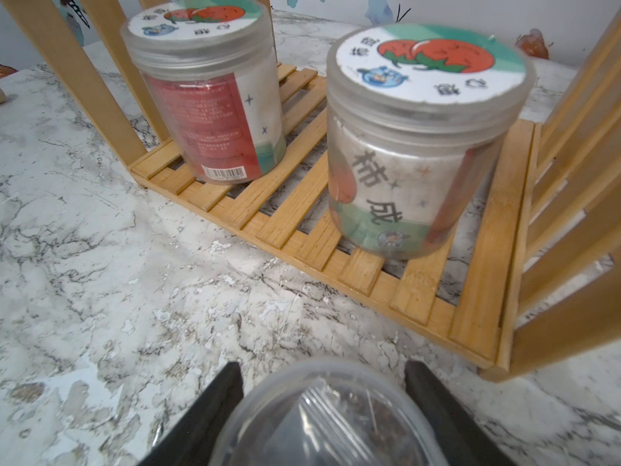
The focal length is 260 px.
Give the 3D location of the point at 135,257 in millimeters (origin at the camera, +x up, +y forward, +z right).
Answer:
(-16, 191, -125)

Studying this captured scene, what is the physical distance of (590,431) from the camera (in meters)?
0.119

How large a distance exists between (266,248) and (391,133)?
0.107m

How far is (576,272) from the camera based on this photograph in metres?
0.103

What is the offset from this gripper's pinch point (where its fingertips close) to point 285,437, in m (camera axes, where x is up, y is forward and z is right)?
(-0.006, -0.019, -0.011)

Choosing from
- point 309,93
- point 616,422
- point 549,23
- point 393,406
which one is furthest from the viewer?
point 549,23

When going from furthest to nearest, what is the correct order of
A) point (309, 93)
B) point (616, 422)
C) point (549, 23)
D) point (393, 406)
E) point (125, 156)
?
point (549, 23) > point (309, 93) > point (125, 156) > point (616, 422) > point (393, 406)

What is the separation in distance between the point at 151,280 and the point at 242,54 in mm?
145

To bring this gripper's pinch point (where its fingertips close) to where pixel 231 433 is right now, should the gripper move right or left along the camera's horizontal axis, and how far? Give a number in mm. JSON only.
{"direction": "left", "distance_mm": 27}

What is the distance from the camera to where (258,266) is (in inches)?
7.11

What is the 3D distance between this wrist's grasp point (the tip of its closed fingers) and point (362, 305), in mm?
72

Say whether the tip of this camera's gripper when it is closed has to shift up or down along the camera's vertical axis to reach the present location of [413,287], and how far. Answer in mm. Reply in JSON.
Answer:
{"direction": "up", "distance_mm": 22}

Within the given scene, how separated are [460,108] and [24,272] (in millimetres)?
280

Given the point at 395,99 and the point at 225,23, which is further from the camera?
the point at 225,23

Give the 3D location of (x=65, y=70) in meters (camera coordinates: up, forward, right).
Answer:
(0.094, 0.165, -0.152)

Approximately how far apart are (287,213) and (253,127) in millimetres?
57

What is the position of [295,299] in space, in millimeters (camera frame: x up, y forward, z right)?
(-39, 165, -9)

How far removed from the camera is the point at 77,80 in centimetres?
17.2

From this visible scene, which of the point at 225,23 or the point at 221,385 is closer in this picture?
the point at 221,385

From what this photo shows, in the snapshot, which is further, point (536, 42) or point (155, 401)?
point (536, 42)

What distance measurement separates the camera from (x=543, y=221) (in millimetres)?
144

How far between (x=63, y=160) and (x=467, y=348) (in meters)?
0.366

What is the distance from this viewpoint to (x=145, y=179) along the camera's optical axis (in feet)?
0.686

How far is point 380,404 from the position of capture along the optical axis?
7.9 cm

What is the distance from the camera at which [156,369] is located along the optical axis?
148 millimetres

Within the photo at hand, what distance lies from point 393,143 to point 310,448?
0.096 m

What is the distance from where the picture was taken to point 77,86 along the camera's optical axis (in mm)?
172
